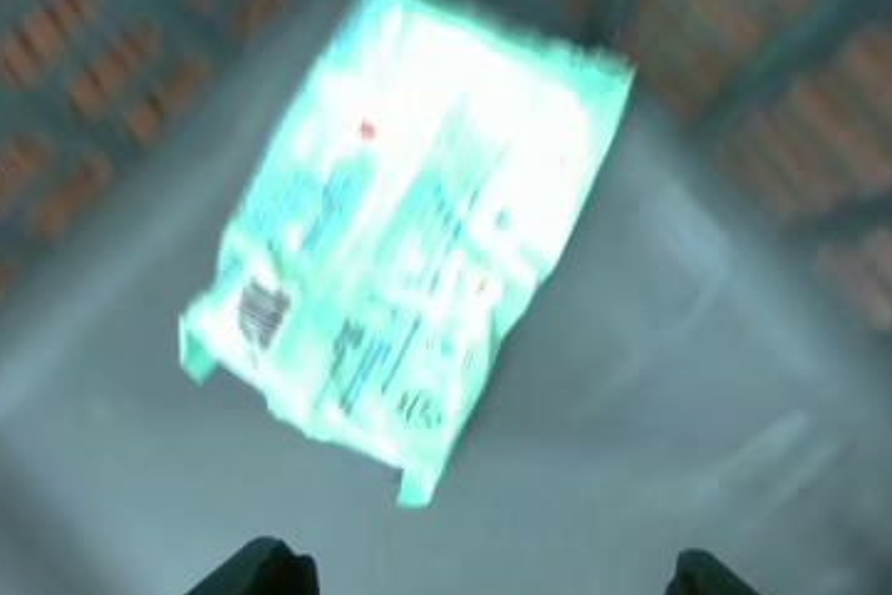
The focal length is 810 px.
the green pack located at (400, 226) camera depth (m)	0.205
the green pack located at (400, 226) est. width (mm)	79
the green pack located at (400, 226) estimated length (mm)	116
